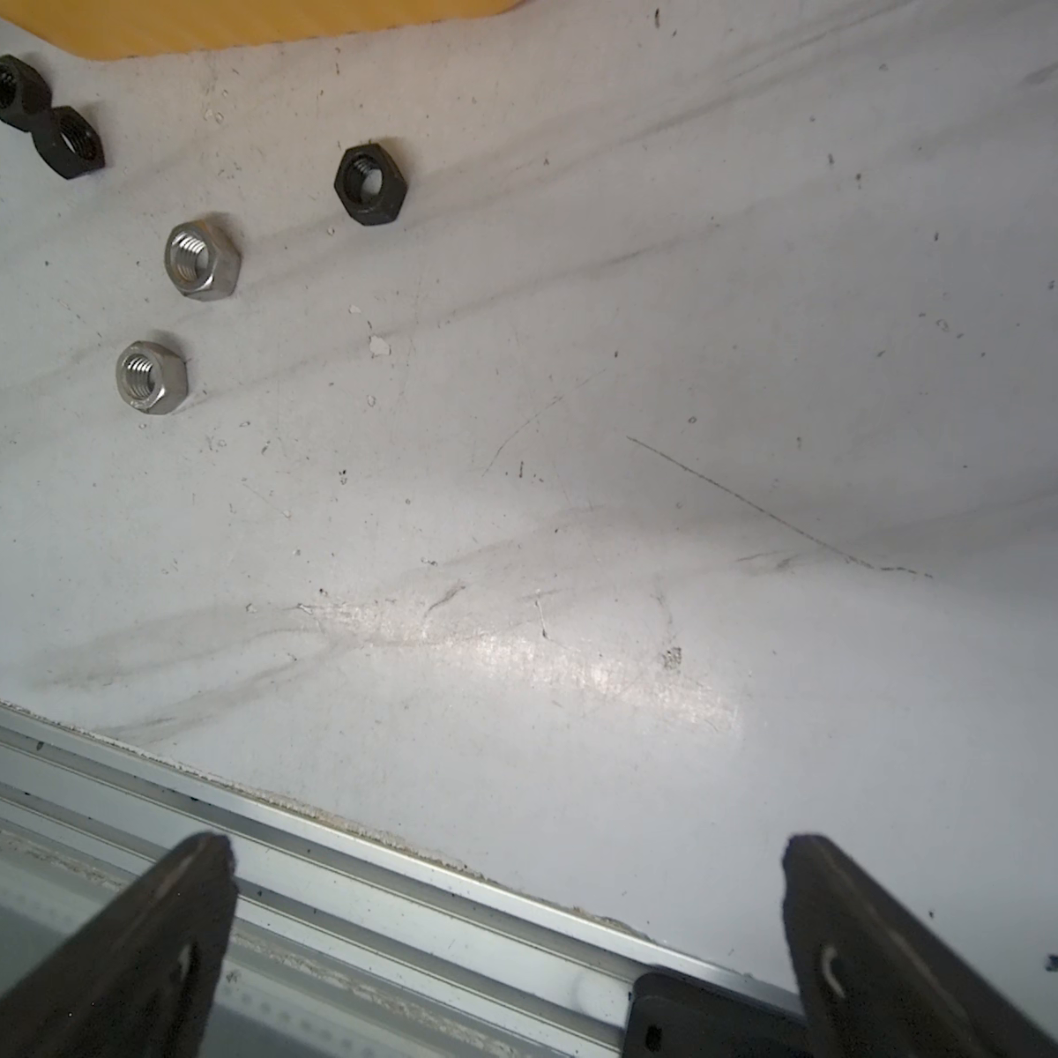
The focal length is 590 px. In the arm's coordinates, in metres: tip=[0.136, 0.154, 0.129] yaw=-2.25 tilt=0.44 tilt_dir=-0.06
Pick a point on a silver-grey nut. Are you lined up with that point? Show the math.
Silver-grey nut: pixel (151, 372)
Going straight down, the gripper lands at: (600, 647)
Offset right in the image ≈ -0.185 m
Offset up in the image ≈ 0.092 m
Image right, in the arm's axes = (cos(yaw), sin(yaw)) = (cos(-2.25), sin(-2.25)) = (-0.628, -0.778)
Image up, in the arm's axes = (-sin(yaw), cos(yaw)) = (0.778, -0.628)
Move = offset right × image right + offset up × image up = -0.185 × (-0.628, -0.778) + 0.092 × (0.778, -0.628) = (0.188, 0.086) m
Target = tip + move = (0.136, 0.154) + (0.188, 0.086) = (0.324, 0.240) m
Length of the move = √(0.188² + 0.086²) = 0.207 m
Lined up (within 0.02 m)? 0.207 ≥ 0.02, so no
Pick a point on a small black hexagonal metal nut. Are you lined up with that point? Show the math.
Small black hexagonal metal nut: pixel (68, 141)
Going straight down, the gripper lands at: (600, 647)
Offset right in the image ≈ -0.208 m
Offset up in the image ≈ 0.173 m
Image right, in the arm's axes = (cos(yaw), sin(yaw)) = (cos(-2.25), sin(-2.25)) = (-0.628, -0.778)
Image up, in the arm's axes = (-sin(yaw), cos(yaw)) = (0.778, -0.628)
Move = offset right × image right + offset up × image up = -0.208 × (-0.628, -0.778) + 0.173 × (0.778, -0.628) = (0.265, 0.053) m
Target = tip + move = (0.136, 0.154) + (0.265, 0.053) = (0.401, 0.207) m
Length of the move = √(0.265² + 0.053²) = 0.270 m
Lined up (within 0.02 m)? 0.270 ≥ 0.02, so no
